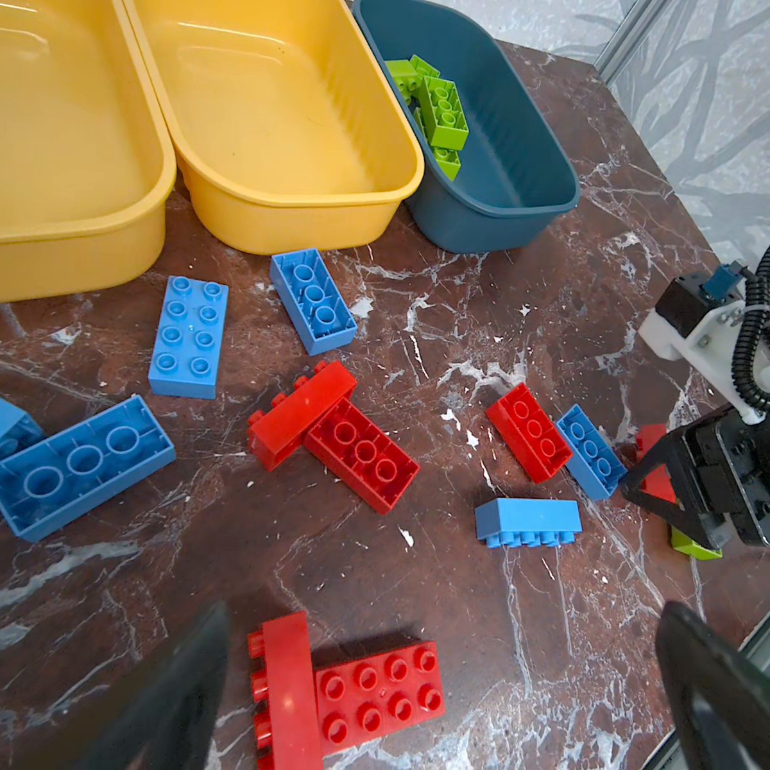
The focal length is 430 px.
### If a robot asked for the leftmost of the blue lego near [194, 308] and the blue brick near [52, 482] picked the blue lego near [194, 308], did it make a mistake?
yes

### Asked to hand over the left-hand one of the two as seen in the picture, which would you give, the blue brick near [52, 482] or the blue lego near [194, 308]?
the blue brick

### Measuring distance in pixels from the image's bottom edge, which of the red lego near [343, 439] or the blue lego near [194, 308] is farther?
the blue lego

